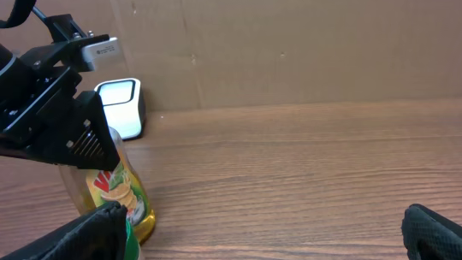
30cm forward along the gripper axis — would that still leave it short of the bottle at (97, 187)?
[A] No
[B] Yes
A

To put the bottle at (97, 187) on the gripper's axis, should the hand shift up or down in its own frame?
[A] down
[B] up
A

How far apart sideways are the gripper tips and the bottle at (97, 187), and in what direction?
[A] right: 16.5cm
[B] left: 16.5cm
B

